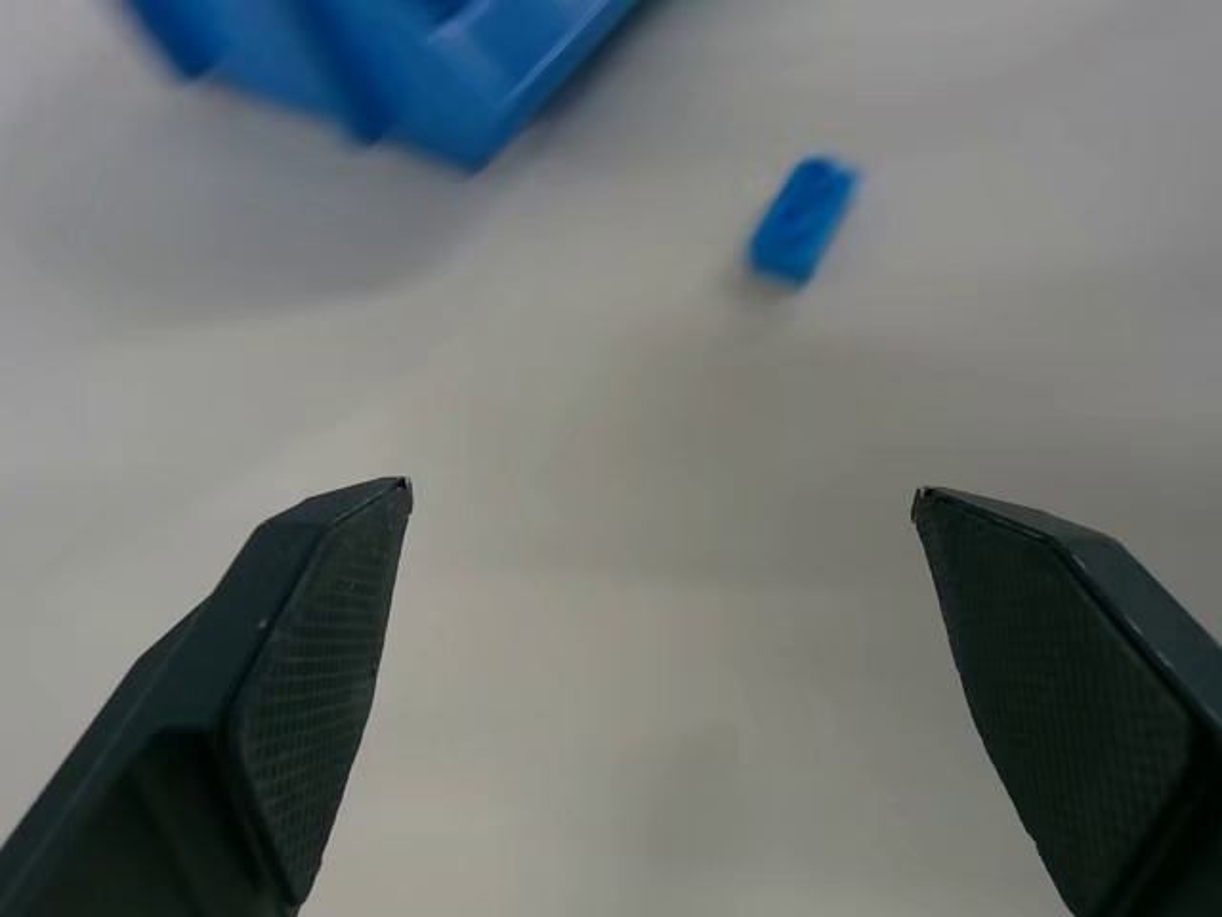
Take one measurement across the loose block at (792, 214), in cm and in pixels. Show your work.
Real size ≈ 1.8 cm
Endpoints: (771, 202), (833, 237)
Size in the image = √((833 − 771)² + (237 − 202)²) = 71 px
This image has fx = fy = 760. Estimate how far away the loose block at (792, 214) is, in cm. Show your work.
Depth = focal length × real size ÷ size in the image = 760 × 1.8 ÷ 71 = 19.3 cm
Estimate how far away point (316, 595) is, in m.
0.07
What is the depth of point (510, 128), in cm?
20.1
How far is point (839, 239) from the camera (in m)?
0.19
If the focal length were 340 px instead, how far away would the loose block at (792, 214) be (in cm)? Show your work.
Depth = focal length × real size ÷ size in the image = 340 × 1.8 ÷ 71 = 8.6 cm
